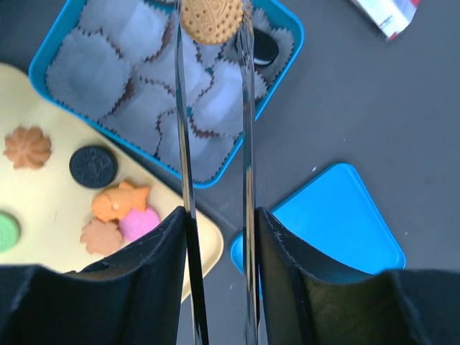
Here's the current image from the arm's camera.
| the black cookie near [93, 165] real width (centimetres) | 5 |
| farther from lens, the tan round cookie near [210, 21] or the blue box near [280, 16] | blue box |
